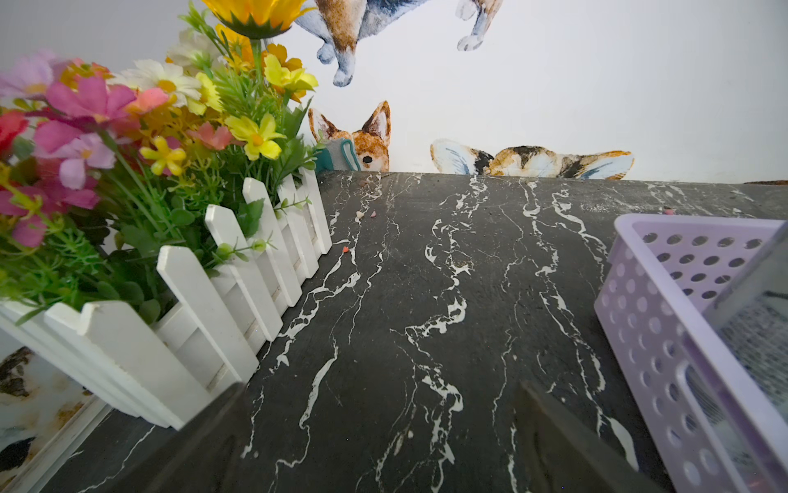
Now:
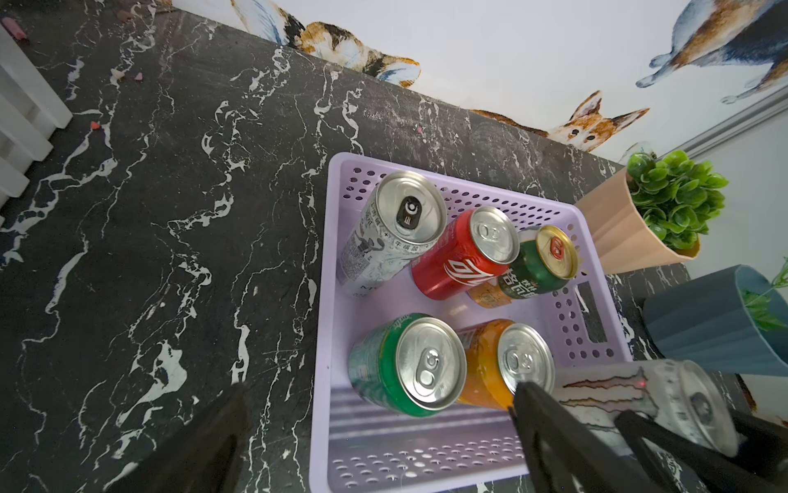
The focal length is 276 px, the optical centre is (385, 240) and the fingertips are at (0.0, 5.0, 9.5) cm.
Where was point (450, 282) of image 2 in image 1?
out of view
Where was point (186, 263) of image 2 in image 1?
[430, 378]
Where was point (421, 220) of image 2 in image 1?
out of view
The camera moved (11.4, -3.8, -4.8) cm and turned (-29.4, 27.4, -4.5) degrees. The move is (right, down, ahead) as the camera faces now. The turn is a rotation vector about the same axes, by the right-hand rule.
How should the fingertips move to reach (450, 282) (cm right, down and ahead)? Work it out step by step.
In image 1: out of view, so can't triangulate
Estimated depth ~ 28.5 cm
Right of the camera ~ 6.7 cm
Down from the camera ~ 4.1 cm
Offset = (right, down, depth) - fingertips = (6.7, 4.1, 28.5) - (0.0, 5.0, 9.5) = (6.7, -0.9, 19.0) cm
Between the fingers? no
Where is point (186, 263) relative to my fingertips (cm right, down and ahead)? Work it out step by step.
In image 1: (430, 378)
Lens distortion: small
Corrected for the turn = (430, 378) rotated by (29.4, -27.4, 4.5) degrees = (289, 224)
Shift in x = 289 - 186 = 103 px
Pixels from centre = 289 - 385 = -96 px
Depth = (focal length * move right - pixels from centre * move ahead) / shift = (276 * 11.4 - (-96) * (-4.8)) / 103 = (3146.4 - 460.8) / 103 = 2685.6 / 103 = 26.1 cm
Right of the camera = (x - centre x) * depth / focal length = (186 - 385) * 26.1 / 276 = -18.8 cm
Down from the camera = (y - centre y) * depth / focal length = (263 - 240) * 26.1 / 276 = 2.2 cm
Offset = (right, down, depth) - fingertips = (-18.8, 2.2, 26.1) - (0.0, 5.0, 9.5) = (-18.8, -2.8, 16.6) cm
Between the fingers? no
